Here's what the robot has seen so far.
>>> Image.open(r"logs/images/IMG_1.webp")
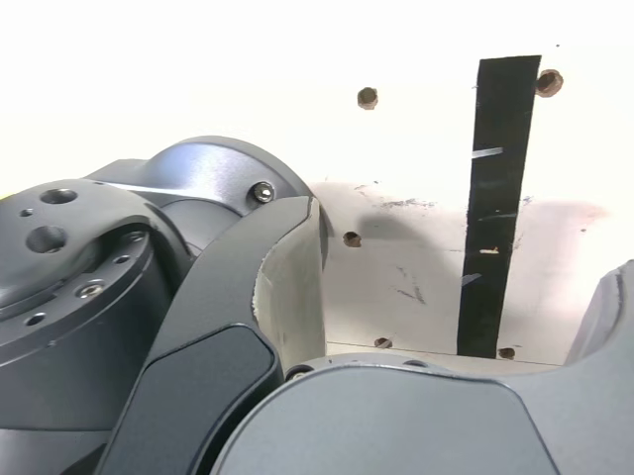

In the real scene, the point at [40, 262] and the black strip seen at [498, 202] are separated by one hundred sixty-three millimetres, point to point.
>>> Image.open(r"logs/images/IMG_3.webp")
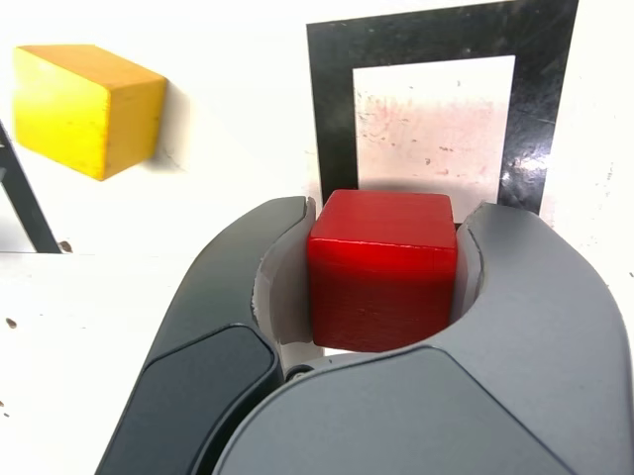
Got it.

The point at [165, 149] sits one hundred ninety-two millimetres from the camera.
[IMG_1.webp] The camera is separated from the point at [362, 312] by two hundred fifteen millimetres.
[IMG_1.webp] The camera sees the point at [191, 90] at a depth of one hundred seventy-one millimetres.
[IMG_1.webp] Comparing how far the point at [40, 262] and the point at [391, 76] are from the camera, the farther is the point at [391, 76].
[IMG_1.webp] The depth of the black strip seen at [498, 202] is one hundred sixty-four millimetres.
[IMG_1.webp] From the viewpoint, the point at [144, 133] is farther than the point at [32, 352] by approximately one hundred two millimetres.
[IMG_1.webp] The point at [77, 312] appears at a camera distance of ninety millimetres.
